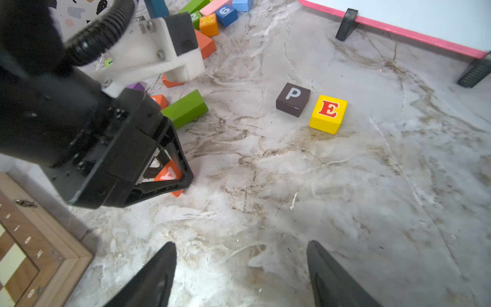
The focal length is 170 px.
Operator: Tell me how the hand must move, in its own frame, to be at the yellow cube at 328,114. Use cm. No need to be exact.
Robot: 9 cm to the right, then 4 cm up, then 11 cm forward
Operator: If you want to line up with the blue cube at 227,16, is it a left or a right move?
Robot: left
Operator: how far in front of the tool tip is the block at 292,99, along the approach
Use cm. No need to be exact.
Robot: about 14 cm
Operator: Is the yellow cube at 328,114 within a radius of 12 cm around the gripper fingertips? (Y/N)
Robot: N
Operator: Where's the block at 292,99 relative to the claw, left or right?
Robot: right
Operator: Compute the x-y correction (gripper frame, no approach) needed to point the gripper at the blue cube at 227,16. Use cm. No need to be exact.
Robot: 3 cm to the left, then 15 cm up
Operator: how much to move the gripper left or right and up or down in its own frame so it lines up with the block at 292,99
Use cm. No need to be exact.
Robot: 6 cm to the right, then 5 cm up
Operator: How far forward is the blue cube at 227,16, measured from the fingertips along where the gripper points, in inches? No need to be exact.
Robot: about 12 in
